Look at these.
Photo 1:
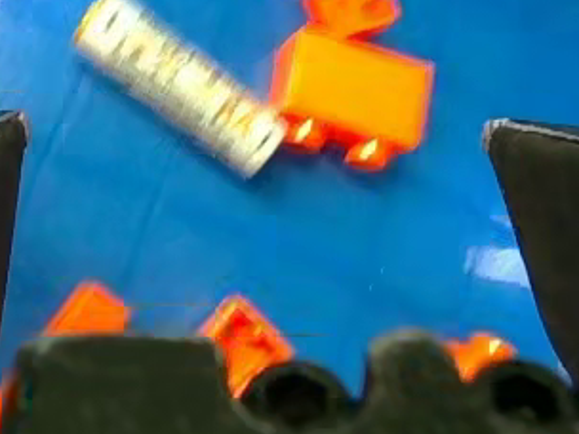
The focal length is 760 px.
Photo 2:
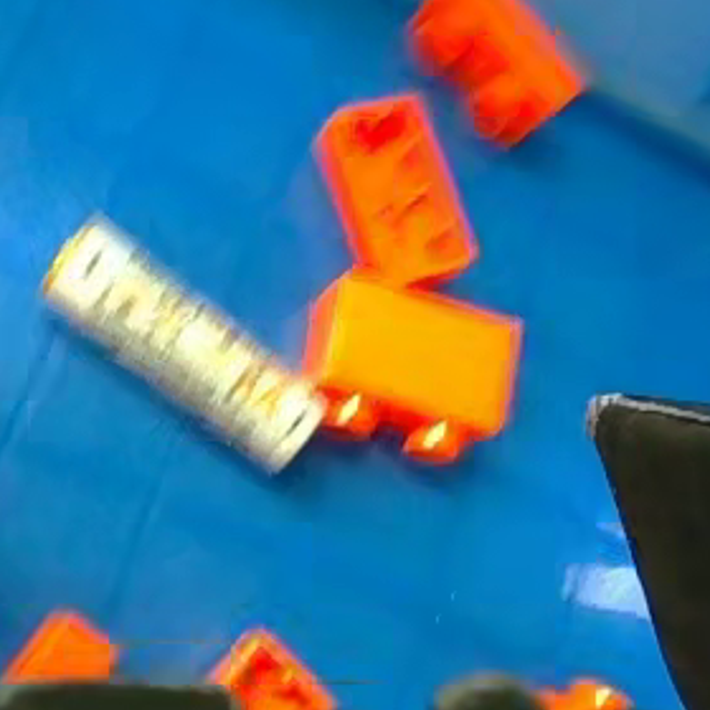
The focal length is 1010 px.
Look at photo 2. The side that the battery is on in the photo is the left.
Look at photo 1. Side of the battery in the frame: left.
